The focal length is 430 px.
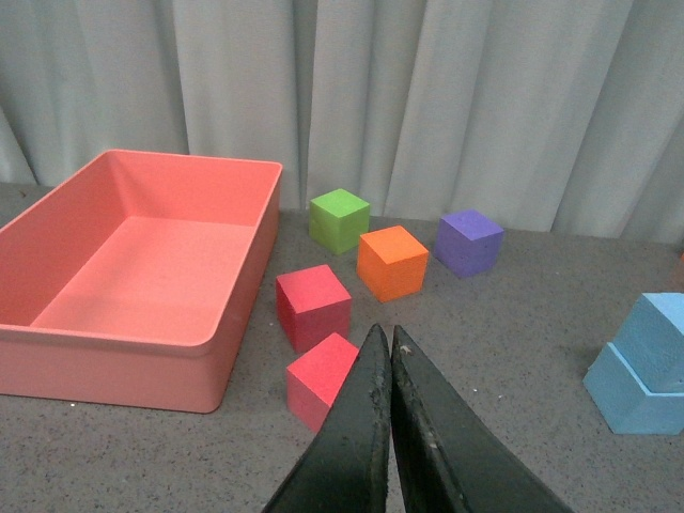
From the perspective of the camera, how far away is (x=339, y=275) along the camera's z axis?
55.1 centimetres

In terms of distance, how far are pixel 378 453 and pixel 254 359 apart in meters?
0.384

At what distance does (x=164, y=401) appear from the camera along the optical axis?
36.2cm

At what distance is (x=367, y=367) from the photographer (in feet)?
0.270

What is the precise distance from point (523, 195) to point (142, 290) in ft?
1.782

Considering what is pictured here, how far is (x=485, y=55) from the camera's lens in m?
0.553

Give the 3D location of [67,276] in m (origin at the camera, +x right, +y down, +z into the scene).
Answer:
(-0.323, 0.016, 0.499)

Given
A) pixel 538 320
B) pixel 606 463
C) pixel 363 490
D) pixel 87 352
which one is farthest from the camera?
pixel 538 320

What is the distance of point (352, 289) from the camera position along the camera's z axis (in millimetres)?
530

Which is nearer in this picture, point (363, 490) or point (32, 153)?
point (363, 490)

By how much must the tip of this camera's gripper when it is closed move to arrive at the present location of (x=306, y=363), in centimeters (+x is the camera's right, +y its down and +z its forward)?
(-4.0, 6.6, 25.4)

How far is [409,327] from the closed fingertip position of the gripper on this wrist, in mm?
389

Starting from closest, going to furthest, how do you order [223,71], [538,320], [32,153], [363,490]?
[363,490]
[538,320]
[223,71]
[32,153]

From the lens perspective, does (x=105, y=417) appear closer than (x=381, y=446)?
No

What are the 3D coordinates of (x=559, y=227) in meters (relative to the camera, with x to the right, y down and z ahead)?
(0.357, -0.058, 0.695)

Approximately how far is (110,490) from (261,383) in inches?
5.63

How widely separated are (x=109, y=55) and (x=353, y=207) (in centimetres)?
38.0

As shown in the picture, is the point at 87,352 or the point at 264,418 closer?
the point at 87,352

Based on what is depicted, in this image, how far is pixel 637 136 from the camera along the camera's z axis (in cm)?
58.2

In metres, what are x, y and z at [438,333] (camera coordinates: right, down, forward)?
(0.109, 0.079, 0.476)

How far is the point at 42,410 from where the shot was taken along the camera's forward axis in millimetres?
366

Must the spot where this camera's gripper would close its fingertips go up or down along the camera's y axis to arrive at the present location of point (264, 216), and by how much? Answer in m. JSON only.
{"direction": "up", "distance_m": 0.070}

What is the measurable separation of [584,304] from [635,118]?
10.52 inches

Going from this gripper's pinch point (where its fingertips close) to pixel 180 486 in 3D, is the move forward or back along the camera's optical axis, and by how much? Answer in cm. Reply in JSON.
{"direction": "forward", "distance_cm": 22.1}

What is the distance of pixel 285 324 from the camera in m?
0.446

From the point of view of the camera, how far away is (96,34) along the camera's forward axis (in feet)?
1.780

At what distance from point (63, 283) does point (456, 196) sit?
1.802 feet
